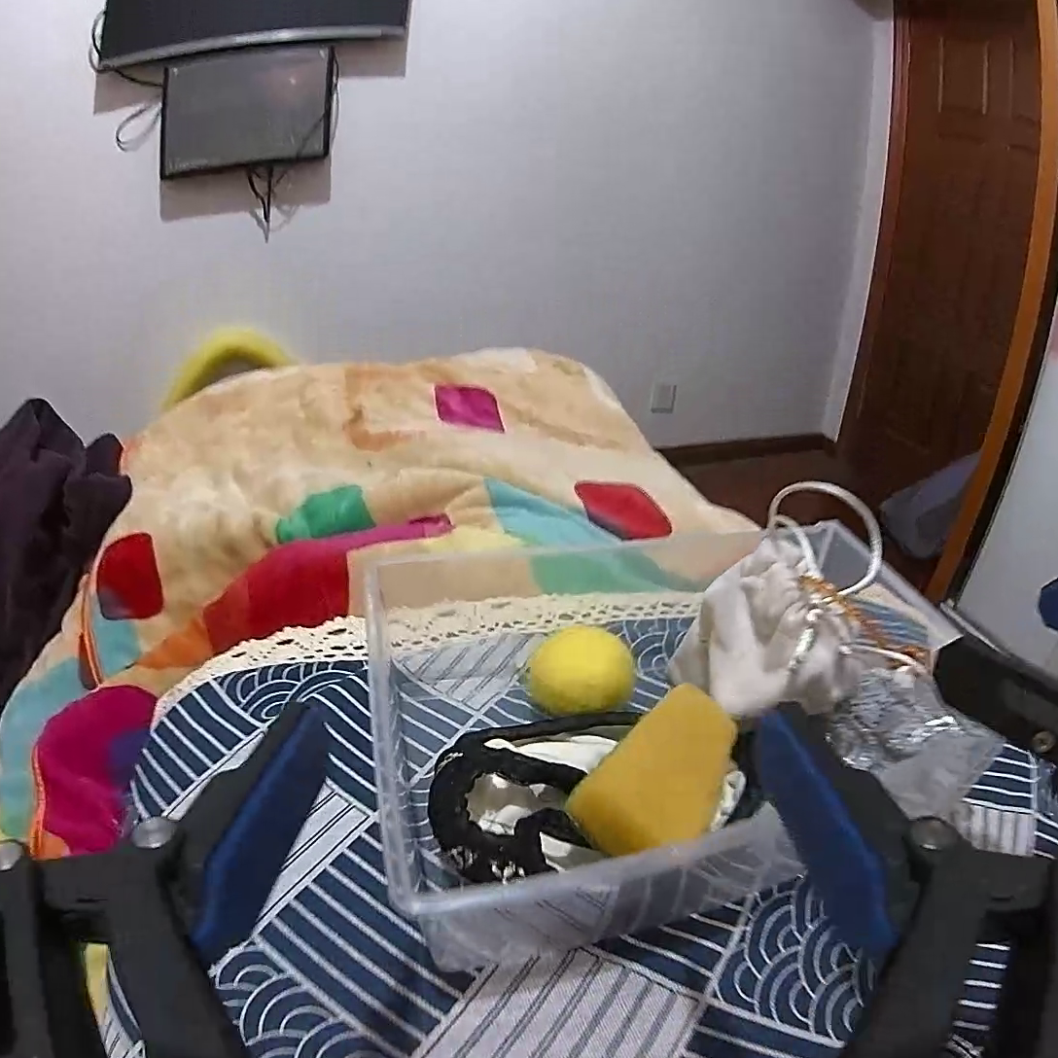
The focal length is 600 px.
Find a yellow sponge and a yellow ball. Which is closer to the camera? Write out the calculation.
Yellow sponge: at (661, 777), depth ≈ 17.2 cm
Yellow ball: at (581, 667), depth ≈ 25.7 cm
Comparison: 17.2 < 25.7
Closer to the camera: yellow sponge
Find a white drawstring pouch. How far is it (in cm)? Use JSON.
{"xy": [768, 646], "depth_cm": 21.4}
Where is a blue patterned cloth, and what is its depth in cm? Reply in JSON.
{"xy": [545, 1040], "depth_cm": 14.8}
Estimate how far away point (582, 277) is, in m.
1.533
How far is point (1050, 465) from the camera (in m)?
0.926
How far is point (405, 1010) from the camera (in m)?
0.152
